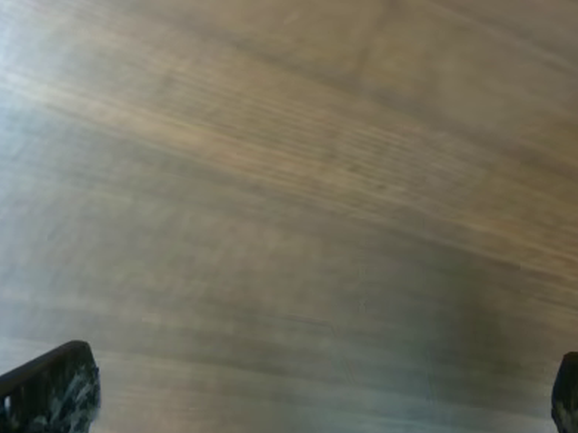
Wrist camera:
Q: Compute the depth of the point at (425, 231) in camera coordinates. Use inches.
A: Approximately 9.0 in.
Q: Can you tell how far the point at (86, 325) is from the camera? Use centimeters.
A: Approximately 20.1 cm.
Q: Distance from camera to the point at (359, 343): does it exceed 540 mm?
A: No.
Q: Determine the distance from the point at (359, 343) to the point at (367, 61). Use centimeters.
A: Approximately 13.2 cm.
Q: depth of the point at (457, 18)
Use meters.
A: Approximately 0.221 m.
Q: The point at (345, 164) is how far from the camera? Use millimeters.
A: Approximately 217 mm.
